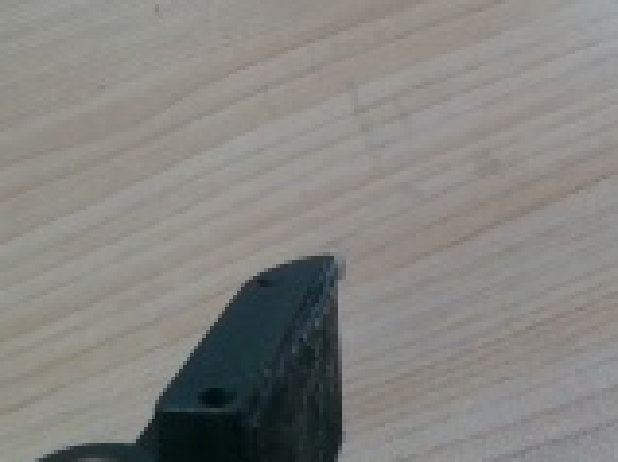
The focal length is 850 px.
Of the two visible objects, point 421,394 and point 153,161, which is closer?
point 421,394

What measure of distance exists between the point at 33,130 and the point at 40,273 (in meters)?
0.048

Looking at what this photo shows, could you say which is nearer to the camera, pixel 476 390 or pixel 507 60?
pixel 476 390

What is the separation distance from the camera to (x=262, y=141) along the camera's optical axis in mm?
197

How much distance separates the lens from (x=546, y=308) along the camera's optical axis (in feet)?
0.479

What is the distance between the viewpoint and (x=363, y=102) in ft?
0.640

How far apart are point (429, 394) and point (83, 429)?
64 millimetres

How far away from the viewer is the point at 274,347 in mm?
84

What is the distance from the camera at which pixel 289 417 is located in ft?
0.274

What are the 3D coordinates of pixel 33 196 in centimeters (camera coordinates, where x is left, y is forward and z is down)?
(6.2, 20.9, -0.8)

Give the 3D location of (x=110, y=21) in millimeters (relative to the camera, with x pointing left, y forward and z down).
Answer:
(52, 246, -57)

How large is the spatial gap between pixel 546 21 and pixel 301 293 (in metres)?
0.126

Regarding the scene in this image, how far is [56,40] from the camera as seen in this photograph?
0.248 m

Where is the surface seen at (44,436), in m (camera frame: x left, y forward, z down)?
(0.047, 0.163, 0.038)

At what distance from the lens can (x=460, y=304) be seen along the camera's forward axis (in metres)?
0.152

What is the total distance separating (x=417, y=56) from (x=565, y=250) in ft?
0.225

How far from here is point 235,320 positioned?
0.092 metres

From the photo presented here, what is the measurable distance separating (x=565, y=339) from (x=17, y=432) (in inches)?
4.02

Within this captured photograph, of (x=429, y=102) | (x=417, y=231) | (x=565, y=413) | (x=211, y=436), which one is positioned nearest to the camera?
(x=211, y=436)

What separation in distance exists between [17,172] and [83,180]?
0.019 m

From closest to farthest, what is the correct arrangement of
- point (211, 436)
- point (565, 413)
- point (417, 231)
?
point (211, 436) < point (565, 413) < point (417, 231)

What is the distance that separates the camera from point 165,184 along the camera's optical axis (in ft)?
0.649

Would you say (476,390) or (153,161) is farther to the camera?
(153,161)
